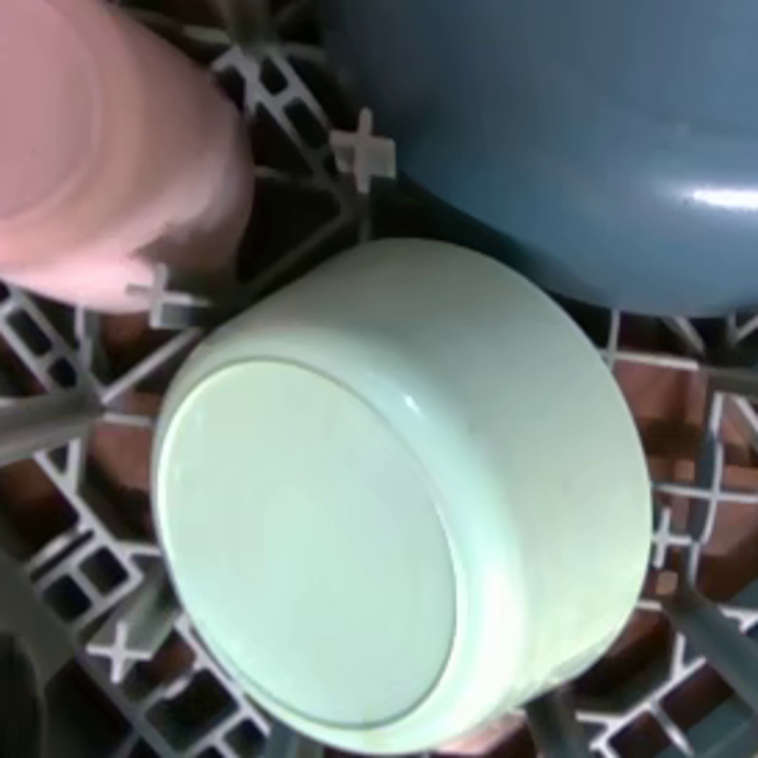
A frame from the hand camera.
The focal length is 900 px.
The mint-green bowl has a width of four inches.
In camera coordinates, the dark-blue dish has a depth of seven inches.
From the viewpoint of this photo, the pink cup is six inches away.
